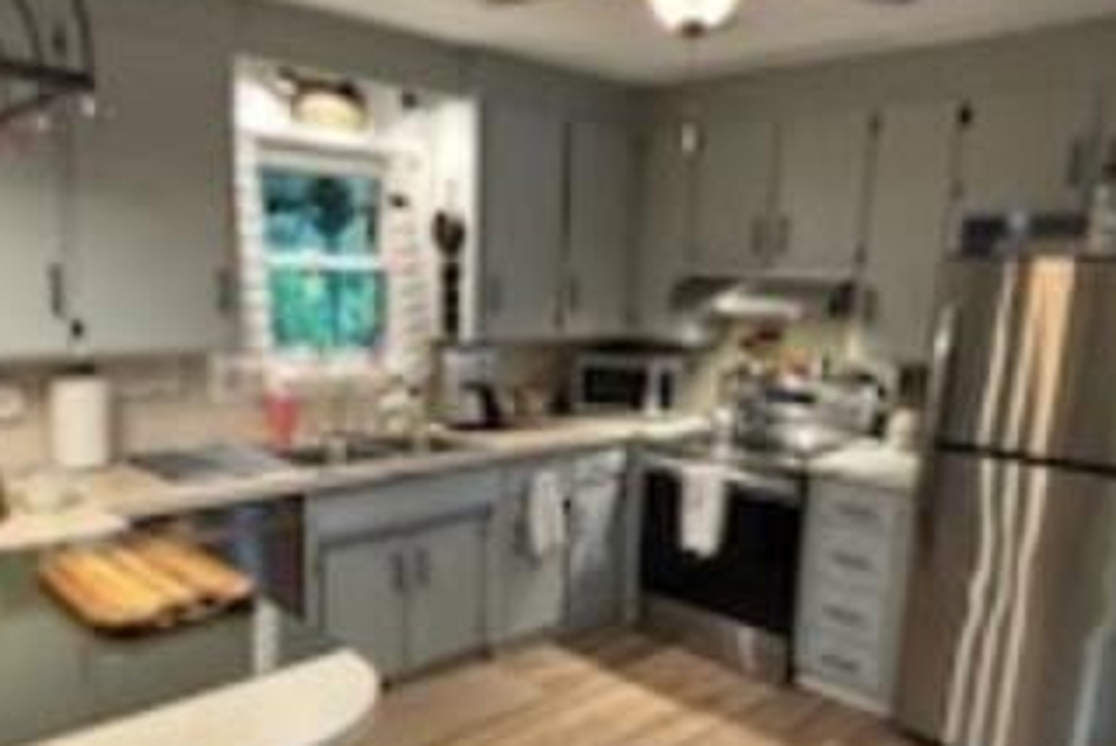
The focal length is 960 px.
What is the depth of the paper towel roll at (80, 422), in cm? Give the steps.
Opposite edges: (80, 373), (80, 471)
True span ≈ 29.7 cm
Span in the image = 471 - 373 = 98 px
Depth = focal length · true span / span in the image = 960 · 29.7 / 98 = 290.9 cm
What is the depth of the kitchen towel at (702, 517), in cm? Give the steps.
Opposite edges: (705, 464), (697, 558)
True span ≈ 37.1 cm
Span in the image = √((705 - 697)² + (558 - 464)²) = 94 px
Depth = focal length · true span / span in the image = 960 · 37.1 / 94 = 378.9 cm
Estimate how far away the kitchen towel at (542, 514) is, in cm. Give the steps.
Opposite edges: (542, 469), (545, 558)
True span ≈ 34.6 cm
Span in the image = √((545 - 542)² + (558 - 469)²) = 89 px
Depth = focal length · true span / span in the image = 960 · 34.6 / 89 = 373.2 cm
